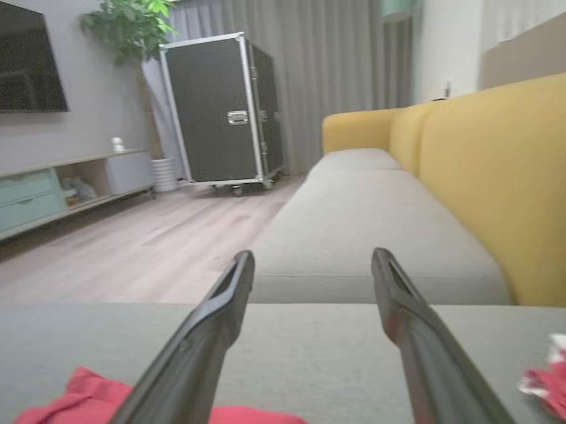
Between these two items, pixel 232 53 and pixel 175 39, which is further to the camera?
pixel 175 39

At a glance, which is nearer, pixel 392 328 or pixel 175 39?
pixel 392 328

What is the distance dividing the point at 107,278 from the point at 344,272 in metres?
1.311

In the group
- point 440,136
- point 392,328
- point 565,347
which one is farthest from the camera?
point 440,136

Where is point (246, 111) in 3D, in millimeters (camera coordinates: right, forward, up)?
(-297, 2541, 838)

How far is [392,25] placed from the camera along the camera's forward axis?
3.082 meters

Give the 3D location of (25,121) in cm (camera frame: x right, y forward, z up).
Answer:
(-185.7, 224.1, 65.0)

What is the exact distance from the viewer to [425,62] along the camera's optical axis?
2540 millimetres

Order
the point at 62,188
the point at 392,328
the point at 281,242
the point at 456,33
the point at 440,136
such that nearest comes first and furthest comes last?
1. the point at 392,328
2. the point at 281,242
3. the point at 440,136
4. the point at 456,33
5. the point at 62,188

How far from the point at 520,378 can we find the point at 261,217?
1.905 metres

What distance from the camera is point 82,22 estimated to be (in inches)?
106.97

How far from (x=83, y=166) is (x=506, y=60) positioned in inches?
117.10

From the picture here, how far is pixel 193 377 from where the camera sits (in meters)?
0.064

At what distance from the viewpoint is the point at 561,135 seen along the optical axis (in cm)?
41.6

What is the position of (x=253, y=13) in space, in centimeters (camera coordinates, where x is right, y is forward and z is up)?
(-31.3, 337.0, 218.0)

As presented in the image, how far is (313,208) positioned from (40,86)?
2526 millimetres

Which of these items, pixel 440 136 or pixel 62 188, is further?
pixel 62 188

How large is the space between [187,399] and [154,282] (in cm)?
141.1

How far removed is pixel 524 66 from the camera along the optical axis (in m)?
1.037

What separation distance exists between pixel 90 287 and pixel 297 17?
10.774 ft

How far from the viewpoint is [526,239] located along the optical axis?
479 millimetres

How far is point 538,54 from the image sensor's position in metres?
0.941

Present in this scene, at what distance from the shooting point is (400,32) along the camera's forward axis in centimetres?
308.0
